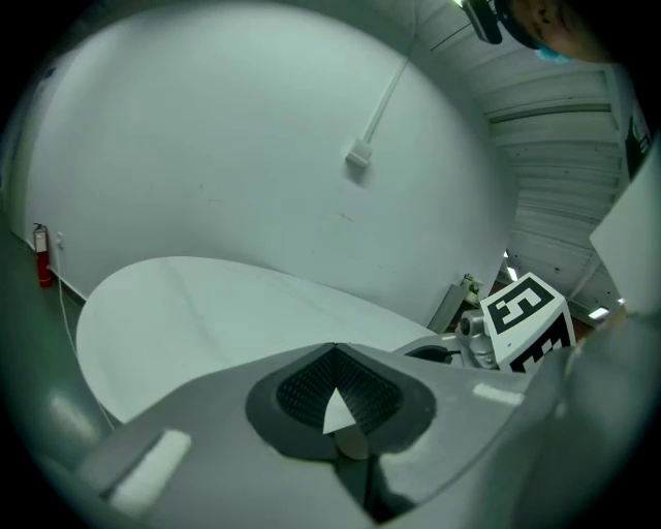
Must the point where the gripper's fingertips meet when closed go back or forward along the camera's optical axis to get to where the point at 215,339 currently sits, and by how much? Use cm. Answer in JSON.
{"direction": "forward", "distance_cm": 9.4}

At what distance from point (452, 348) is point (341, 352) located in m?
0.127

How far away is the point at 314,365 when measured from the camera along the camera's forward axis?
0.081 meters

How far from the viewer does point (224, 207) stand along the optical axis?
495 mm

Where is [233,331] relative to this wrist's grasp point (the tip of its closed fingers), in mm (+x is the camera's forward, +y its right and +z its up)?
(132, -186, -65)

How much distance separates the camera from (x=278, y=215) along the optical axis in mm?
564

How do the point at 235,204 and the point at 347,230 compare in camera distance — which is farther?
the point at 347,230

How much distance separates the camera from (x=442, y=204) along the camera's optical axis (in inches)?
30.42

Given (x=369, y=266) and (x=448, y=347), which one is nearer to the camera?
(x=448, y=347)

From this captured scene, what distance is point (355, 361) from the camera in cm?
8.4

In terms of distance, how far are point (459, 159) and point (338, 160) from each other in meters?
0.842

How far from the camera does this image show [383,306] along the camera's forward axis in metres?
0.853

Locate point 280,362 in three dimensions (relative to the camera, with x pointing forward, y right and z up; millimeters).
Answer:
(77, -29, -54)

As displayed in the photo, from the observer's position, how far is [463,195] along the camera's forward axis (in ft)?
2.648

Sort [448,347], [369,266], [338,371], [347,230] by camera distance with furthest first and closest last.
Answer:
1. [369,266]
2. [347,230]
3. [448,347]
4. [338,371]

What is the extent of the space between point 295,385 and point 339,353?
0.040 metres

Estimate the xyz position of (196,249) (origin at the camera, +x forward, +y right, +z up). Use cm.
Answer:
(50.2, -53.9, 6.5)

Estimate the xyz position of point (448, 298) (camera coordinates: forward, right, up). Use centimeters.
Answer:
(100.3, 87.2, -24.3)

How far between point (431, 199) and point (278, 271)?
0.869 metres

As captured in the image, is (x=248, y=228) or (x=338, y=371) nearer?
(x=338, y=371)

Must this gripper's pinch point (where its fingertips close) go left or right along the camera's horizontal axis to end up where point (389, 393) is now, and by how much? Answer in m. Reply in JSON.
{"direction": "right", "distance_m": 0.018}

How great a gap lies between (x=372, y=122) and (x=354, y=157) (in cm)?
22.0

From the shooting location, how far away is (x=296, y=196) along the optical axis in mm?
561

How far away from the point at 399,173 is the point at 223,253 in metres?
0.849

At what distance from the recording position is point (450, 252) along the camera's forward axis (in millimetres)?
907

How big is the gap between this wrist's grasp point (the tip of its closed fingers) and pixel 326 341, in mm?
255

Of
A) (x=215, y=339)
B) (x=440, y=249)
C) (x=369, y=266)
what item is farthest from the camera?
(x=440, y=249)
